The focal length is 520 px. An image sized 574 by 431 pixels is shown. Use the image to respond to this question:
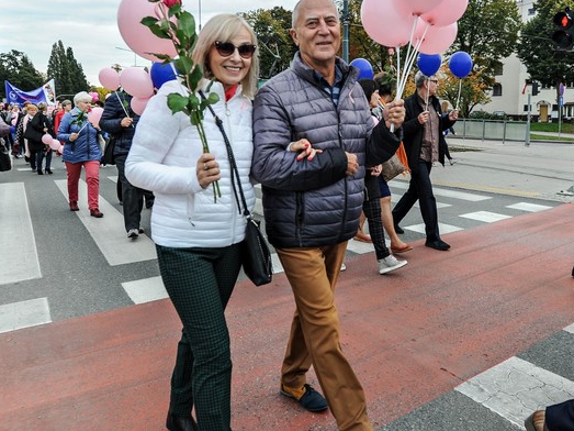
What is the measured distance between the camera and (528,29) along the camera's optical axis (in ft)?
147

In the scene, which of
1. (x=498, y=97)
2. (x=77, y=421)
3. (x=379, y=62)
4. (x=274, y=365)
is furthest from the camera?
(x=498, y=97)

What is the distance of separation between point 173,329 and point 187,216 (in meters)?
2.08

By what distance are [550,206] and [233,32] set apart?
8.30 meters

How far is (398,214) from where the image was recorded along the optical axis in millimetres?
6754

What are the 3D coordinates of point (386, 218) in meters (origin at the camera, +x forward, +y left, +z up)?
(5.86, -1.15, -0.03)

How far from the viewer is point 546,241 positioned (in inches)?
252

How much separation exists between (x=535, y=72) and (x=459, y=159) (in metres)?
33.0

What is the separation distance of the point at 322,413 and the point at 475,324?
171cm

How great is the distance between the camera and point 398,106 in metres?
2.52

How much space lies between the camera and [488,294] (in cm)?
458

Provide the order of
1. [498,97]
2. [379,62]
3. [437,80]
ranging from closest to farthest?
1. [437,80]
2. [379,62]
3. [498,97]

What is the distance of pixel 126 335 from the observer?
3.92m

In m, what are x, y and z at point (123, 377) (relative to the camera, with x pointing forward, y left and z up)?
(3.28, 1.00, -1.00)

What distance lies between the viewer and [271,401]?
2.94 metres

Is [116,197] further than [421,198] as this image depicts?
Yes

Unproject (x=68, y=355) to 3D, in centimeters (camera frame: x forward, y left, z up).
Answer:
(363, 147, -94)

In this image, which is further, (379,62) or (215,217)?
(379,62)

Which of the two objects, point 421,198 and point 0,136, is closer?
point 421,198

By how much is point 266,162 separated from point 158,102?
19.5 inches

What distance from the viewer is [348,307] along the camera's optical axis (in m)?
4.34

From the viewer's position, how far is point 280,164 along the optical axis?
221 cm

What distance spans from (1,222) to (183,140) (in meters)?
7.06
